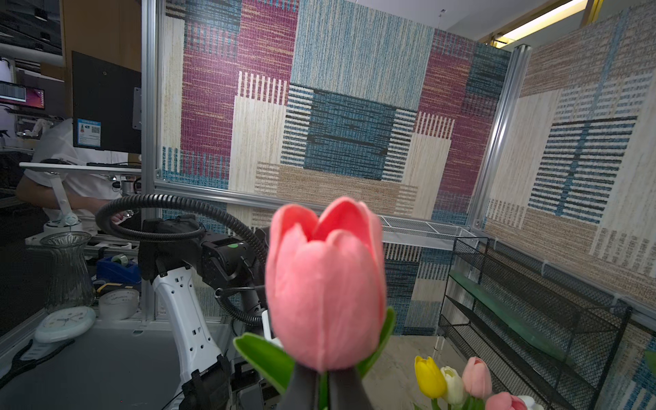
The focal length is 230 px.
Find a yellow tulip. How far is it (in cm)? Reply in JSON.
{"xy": [431, 382], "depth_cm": 30.0}
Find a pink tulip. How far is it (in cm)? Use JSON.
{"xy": [477, 379], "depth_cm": 7.2}
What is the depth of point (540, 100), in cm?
64.8
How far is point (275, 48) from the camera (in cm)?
61.8
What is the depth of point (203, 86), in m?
0.612
